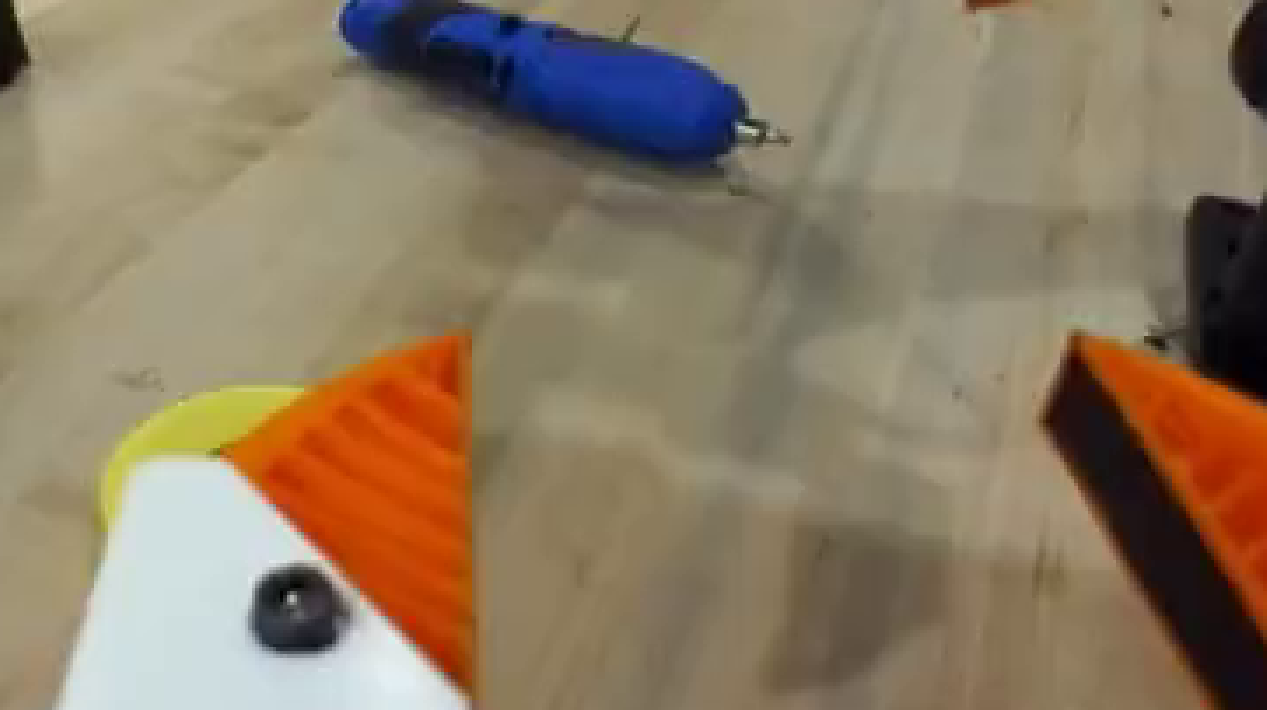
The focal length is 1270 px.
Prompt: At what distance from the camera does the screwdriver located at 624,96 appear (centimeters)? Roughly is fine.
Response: Somewhere near 55 cm.

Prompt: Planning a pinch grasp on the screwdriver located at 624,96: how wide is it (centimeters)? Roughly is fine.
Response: Best guess: 4 cm.

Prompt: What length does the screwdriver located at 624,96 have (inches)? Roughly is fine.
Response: I'd guess 9 in.

